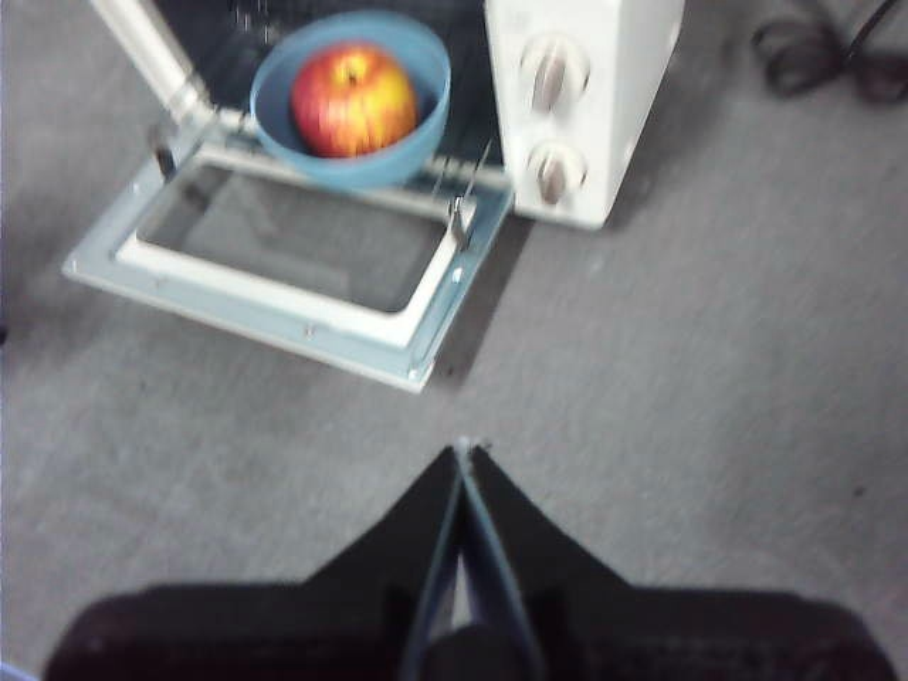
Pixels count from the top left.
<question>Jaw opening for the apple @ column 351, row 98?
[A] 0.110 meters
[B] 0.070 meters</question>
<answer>B</answer>
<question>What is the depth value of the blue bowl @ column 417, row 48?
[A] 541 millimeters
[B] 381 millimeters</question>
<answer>B</answer>
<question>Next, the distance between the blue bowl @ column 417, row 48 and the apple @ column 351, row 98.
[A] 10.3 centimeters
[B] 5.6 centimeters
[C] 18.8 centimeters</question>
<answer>B</answer>
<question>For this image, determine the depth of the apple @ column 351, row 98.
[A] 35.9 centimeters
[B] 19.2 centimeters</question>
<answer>A</answer>
